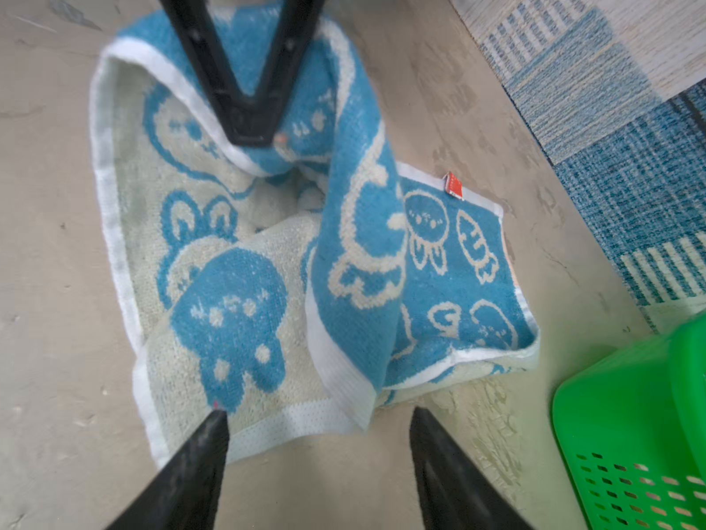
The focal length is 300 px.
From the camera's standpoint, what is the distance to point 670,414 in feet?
0.62

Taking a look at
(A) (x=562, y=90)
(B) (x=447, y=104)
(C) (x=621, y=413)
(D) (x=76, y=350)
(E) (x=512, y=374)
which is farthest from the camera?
(A) (x=562, y=90)

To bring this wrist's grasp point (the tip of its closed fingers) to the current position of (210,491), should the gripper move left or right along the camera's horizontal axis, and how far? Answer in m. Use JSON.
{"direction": "left", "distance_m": 0.028}

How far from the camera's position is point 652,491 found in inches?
7.90

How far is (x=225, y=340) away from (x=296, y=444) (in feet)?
0.22

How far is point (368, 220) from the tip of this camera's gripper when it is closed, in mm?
65

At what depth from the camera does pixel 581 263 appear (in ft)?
1.25

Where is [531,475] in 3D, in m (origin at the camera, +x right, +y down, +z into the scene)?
(0.128, 0.144, 0.236)

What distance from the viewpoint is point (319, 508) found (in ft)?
0.51

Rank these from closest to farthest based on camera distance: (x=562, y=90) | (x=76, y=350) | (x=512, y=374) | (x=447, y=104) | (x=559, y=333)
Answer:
(x=76, y=350), (x=512, y=374), (x=559, y=333), (x=447, y=104), (x=562, y=90)

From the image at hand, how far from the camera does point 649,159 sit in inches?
15.47

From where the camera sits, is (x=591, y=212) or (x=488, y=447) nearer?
(x=488, y=447)

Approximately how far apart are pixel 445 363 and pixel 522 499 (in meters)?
0.12

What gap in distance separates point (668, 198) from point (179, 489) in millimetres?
537

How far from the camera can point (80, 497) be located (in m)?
0.11

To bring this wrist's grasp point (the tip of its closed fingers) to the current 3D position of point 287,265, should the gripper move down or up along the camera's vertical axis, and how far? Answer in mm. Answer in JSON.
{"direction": "up", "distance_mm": 49}

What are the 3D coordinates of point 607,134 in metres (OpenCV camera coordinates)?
(0.313, -0.152, 0.408)

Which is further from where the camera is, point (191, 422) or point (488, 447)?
point (488, 447)

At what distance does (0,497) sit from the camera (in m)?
0.10

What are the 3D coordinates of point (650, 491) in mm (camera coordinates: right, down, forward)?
(176, 127, 202)

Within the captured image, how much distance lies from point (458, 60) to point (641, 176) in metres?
0.26

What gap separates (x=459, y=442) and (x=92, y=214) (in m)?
0.25

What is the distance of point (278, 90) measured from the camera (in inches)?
3.60

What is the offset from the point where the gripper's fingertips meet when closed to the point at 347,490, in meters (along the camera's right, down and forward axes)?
(0.008, 0.065, 0.069)

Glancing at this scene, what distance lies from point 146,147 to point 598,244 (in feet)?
1.64

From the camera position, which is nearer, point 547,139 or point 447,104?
point 447,104

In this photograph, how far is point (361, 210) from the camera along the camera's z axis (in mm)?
98
